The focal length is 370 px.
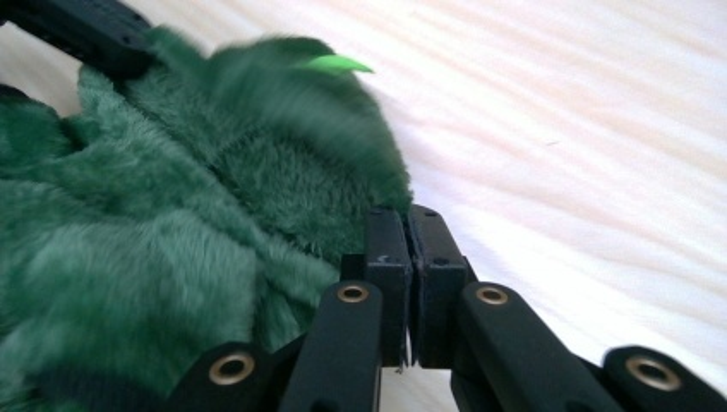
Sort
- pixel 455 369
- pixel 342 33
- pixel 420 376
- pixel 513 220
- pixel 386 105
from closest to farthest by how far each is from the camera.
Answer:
pixel 455 369 < pixel 420 376 < pixel 513 220 < pixel 386 105 < pixel 342 33

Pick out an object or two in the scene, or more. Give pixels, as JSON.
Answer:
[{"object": "light green tag", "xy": [338, 62]}]

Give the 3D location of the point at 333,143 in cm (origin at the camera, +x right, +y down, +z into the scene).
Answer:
(-0.9, -1.9, 11.4)

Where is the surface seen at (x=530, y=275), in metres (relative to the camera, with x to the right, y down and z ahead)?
(0.063, 0.026, 0.140)

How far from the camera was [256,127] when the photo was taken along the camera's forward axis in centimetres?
12.6

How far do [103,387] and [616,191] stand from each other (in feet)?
0.61

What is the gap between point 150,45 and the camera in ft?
0.45

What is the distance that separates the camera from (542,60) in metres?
0.19

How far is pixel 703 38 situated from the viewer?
0.19m

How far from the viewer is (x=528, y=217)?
0.15m

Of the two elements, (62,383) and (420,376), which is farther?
(420,376)

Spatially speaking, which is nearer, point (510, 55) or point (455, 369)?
point (455, 369)

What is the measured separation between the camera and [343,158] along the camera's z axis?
0.11 m

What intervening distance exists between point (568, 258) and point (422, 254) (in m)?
0.09

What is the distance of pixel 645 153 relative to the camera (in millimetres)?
162

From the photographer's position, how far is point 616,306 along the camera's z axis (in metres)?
0.13

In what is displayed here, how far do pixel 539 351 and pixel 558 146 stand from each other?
13.4cm

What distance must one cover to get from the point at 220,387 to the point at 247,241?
0.240 ft
